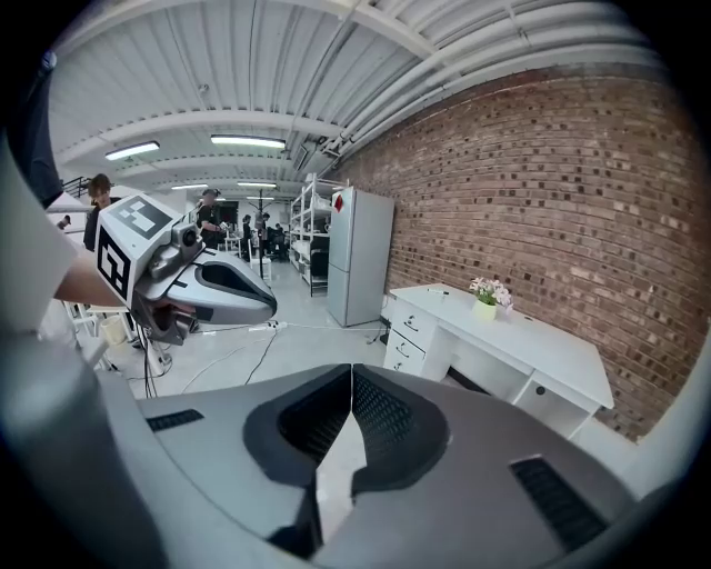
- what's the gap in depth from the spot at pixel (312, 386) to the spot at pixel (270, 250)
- The depth offset of the spot at pixel (270, 250) relative to the spot at pixel (312, 386) is 4.87 m.
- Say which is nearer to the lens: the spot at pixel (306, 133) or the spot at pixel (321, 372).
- Between the spot at pixel (321, 372) and the spot at pixel (306, 133), the nearer to the camera turns out to be the spot at pixel (321, 372).
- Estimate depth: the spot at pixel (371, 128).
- Judging by eye, the spot at pixel (371, 128) is 1.82 m from the camera.
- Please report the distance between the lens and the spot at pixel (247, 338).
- The depth at the spot at pixel (247, 338) is 1.59 m.
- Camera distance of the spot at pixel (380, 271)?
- The spot at pixel (380, 271) appears at a camera distance of 2.05 m.
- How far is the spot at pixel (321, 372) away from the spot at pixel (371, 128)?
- Straight-line distance, the spot at pixel (321, 372) to the spot at pixel (371, 128): 2.77 m.
